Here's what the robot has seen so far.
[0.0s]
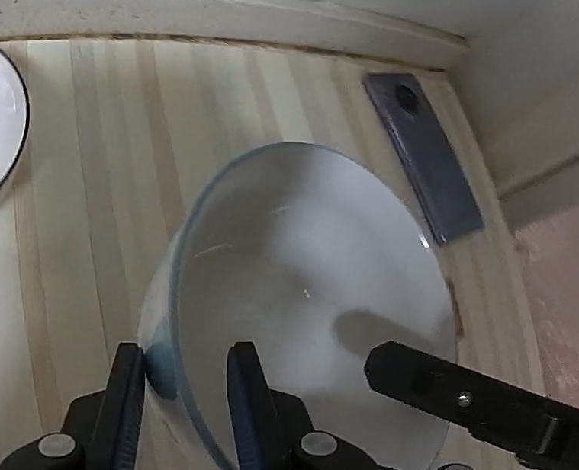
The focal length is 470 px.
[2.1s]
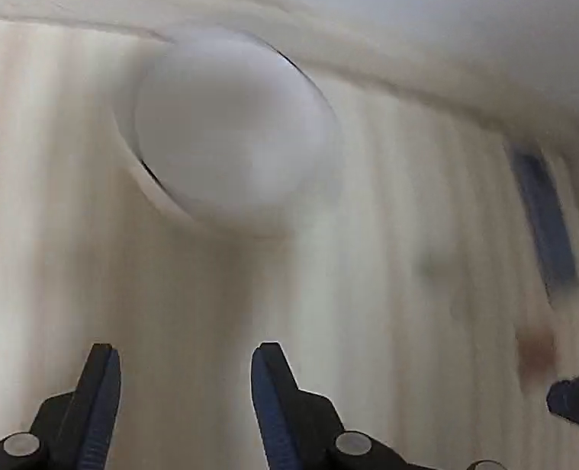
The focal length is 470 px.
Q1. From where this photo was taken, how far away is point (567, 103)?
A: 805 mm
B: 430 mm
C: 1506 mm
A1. B

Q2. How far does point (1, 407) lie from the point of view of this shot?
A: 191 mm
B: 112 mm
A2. A

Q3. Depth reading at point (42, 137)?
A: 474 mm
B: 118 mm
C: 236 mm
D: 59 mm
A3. C

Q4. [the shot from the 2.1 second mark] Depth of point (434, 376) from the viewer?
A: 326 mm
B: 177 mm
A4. A

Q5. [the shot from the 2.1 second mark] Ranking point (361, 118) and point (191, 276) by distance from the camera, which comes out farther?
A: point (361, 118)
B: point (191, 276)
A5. A

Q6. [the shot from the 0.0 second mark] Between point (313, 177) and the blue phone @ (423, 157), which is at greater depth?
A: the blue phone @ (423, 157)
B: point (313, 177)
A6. A

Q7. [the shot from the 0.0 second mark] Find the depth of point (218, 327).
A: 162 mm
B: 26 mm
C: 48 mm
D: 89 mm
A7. A

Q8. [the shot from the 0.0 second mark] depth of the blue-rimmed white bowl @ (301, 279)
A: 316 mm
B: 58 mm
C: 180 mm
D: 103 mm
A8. C

